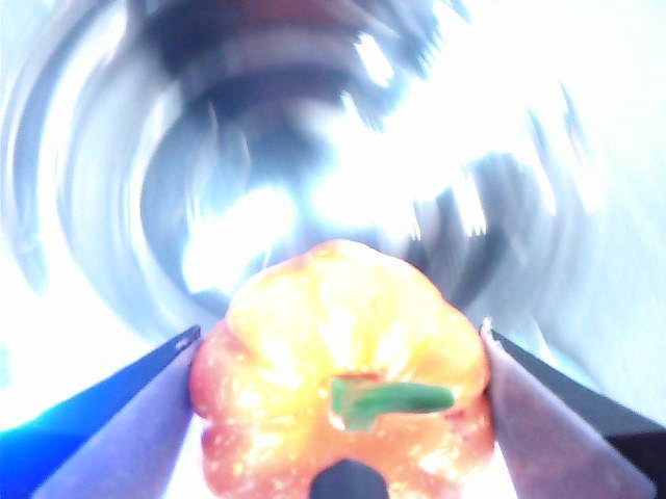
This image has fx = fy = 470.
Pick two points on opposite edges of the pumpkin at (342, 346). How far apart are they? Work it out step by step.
Physical span ≈ 5.0 cm
Edges: (342, 240), (342, 458)
Apparent span = 458 - 240 = 218 px
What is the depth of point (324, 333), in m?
0.10
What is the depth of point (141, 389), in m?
0.09
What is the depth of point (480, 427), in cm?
10.6
